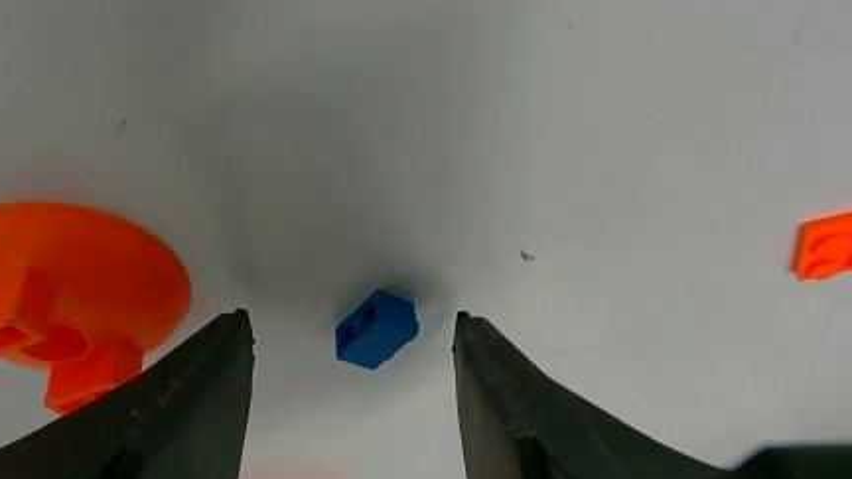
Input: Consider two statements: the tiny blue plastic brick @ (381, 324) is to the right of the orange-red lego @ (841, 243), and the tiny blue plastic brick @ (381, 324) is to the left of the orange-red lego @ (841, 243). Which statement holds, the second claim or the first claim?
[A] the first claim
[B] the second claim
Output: B
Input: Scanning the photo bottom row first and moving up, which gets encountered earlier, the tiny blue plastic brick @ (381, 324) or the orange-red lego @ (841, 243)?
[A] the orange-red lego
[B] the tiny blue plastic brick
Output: B
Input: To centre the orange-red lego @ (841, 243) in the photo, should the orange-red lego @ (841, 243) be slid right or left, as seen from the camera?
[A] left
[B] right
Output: A
